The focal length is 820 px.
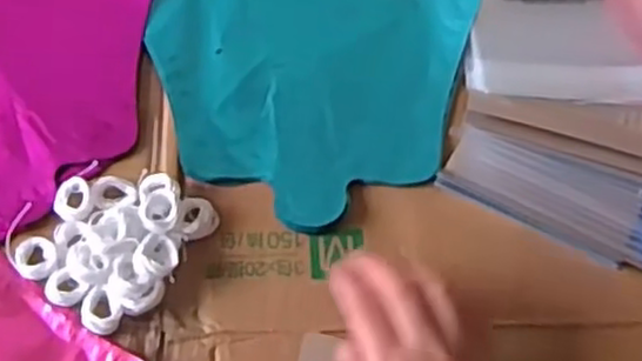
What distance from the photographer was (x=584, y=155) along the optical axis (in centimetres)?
53.9

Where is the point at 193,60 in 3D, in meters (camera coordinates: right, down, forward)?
(-0.090, -0.085, 0.575)

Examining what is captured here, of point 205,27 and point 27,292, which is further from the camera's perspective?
point 205,27

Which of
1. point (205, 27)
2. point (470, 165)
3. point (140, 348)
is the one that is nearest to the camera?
point (140, 348)

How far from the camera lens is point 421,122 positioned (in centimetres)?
55.5

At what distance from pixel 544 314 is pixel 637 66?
201 mm

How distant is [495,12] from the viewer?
59.5 cm

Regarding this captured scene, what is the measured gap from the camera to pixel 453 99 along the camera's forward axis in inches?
22.21

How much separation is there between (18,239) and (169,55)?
16.9 cm

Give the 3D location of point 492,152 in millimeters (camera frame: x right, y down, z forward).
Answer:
(108, -18, 538)

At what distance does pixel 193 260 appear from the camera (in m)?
0.505

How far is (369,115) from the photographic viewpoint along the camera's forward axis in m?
0.559

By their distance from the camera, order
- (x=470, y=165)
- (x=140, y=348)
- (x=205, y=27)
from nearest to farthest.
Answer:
(x=140, y=348), (x=470, y=165), (x=205, y=27)

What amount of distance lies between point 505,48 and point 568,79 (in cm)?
4.6

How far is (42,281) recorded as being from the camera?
48.8 centimetres

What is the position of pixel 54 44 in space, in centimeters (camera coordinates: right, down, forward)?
(-19.3, -9.9, 57.6)

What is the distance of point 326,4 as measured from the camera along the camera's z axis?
0.605 m

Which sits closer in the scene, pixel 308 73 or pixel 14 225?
pixel 14 225

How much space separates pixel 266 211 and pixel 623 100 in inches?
9.82

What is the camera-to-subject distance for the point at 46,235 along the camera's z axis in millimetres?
502

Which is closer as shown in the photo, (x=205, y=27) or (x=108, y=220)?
(x=108, y=220)

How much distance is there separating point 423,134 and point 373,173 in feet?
0.147

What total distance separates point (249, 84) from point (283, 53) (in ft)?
0.115
